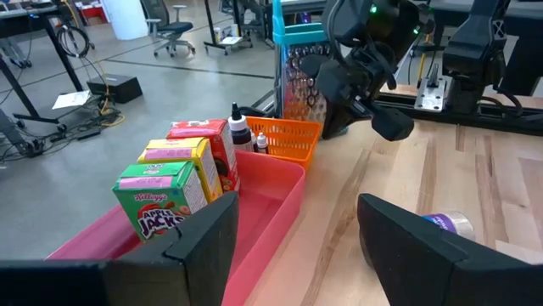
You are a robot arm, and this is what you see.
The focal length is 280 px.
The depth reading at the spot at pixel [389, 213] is eight centimetres.
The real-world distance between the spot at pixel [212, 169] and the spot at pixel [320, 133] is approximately twenty-three centimetres.
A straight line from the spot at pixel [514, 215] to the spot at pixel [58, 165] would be two hundred sixty-seven centimetres long.
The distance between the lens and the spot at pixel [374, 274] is thirty centimetres.
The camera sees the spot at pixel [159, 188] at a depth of twenty-six centimetres.
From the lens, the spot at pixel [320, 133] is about forty-nine centimetres away.
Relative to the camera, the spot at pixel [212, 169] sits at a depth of thirty-four centimetres.
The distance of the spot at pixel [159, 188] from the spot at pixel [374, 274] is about twenty-five centimetres.
